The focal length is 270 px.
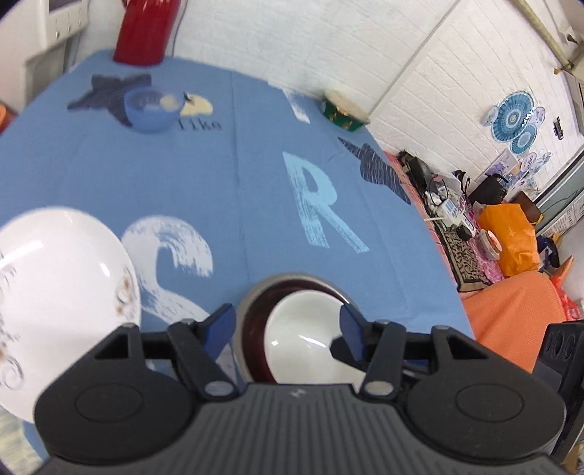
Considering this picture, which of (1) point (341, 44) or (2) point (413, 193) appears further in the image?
(2) point (413, 193)

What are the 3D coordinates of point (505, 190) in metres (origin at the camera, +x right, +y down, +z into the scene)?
(1.203, -0.307, 1.253)

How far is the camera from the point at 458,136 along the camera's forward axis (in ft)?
3.311

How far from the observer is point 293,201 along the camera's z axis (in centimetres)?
41.5

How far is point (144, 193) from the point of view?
28.9cm

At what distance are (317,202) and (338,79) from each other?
0.548m

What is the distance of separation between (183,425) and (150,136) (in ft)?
1.370

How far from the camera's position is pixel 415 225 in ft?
1.900

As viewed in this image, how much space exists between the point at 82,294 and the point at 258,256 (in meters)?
0.203

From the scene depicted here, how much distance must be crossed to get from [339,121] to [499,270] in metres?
0.983

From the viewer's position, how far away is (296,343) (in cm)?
26.4

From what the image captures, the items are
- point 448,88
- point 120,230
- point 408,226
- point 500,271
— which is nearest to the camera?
point 120,230

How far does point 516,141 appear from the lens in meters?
1.059

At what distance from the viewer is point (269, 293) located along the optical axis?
24.6cm

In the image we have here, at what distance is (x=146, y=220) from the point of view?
0.272 m

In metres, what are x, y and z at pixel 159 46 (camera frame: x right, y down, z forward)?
(-0.340, -0.470, 0.458)

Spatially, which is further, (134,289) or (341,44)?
(341,44)
